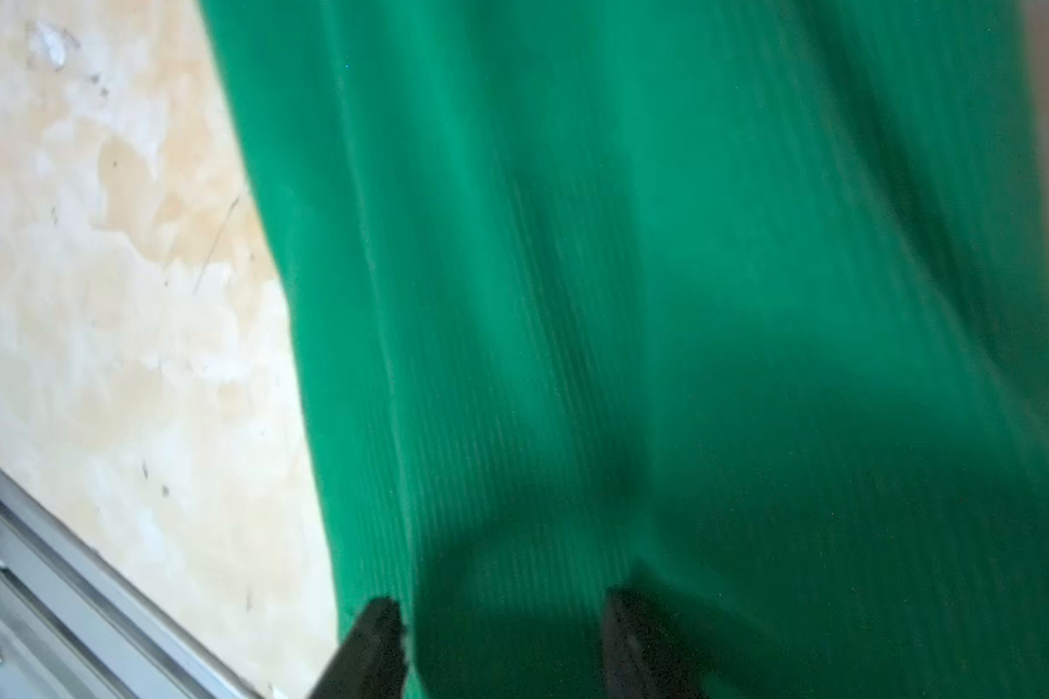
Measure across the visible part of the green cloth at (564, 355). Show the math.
Physical size ≈ 12.7 cm
Endpoints: (306, 418), (1044, 241)
Size in pixels = √((1044 - 306)² + (418 - 241)²) = 759 px
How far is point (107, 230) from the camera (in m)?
0.167
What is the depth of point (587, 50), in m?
0.086
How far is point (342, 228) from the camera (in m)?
0.117
